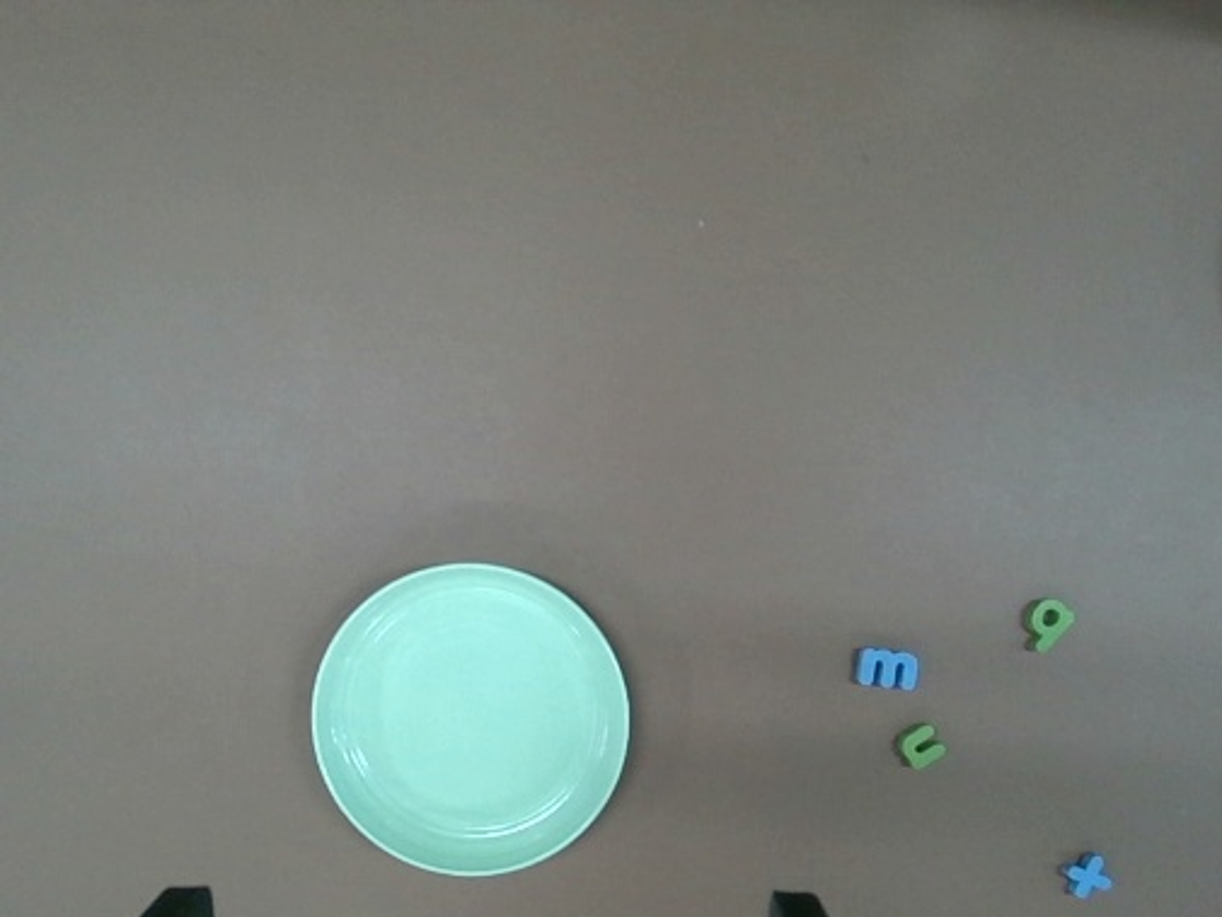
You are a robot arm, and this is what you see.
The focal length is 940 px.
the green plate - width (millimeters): 200
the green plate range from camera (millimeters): 609
